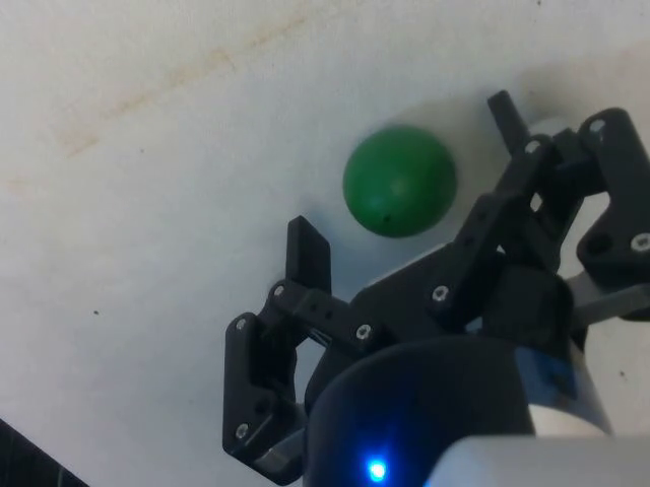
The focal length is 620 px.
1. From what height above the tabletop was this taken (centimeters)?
About 22.1 cm
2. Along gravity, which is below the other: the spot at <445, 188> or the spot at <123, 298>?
The spot at <123, 298>
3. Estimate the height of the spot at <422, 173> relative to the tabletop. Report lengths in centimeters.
About 3.3 cm
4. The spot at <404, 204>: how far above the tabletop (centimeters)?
About 4.0 cm
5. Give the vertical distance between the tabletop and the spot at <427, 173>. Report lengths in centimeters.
About 3.2 cm
